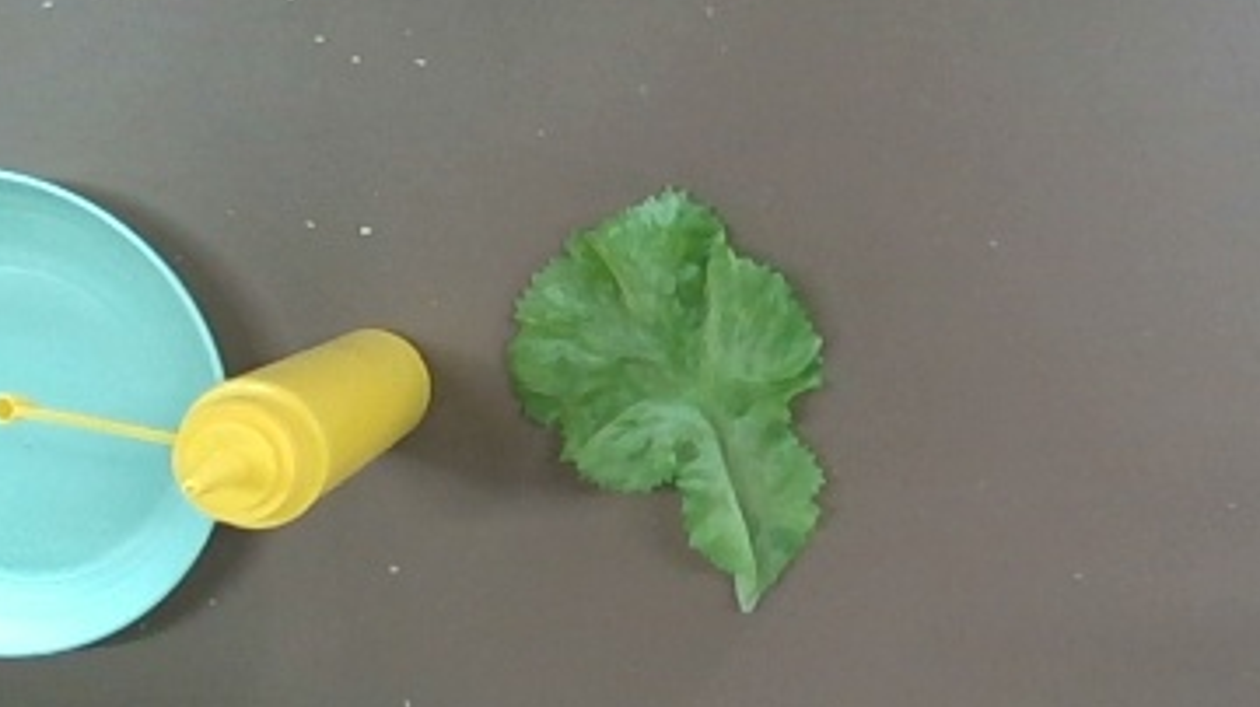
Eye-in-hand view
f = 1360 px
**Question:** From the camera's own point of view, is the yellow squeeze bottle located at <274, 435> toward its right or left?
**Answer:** left

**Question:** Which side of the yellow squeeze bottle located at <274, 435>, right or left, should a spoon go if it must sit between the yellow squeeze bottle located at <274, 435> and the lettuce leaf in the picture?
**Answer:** right

